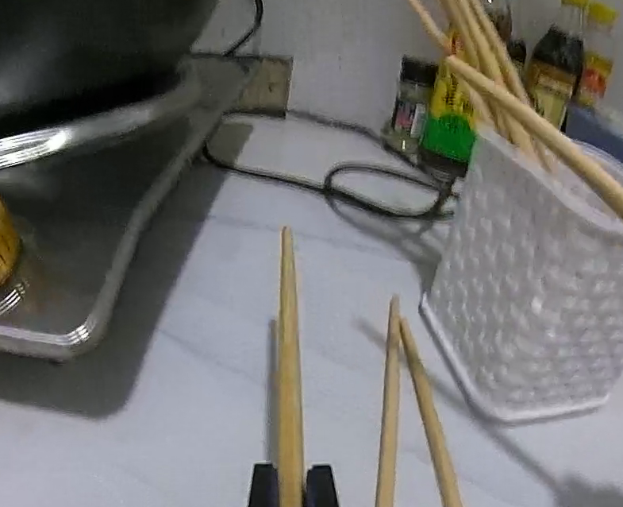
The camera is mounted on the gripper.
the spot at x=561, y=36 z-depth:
459 millimetres.
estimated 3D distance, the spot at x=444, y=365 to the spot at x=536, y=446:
66 millimetres.
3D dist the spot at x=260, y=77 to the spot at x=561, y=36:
350 millimetres.
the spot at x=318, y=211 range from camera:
377 millimetres.
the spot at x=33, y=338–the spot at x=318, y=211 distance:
261 millimetres.
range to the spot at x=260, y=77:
553 millimetres.
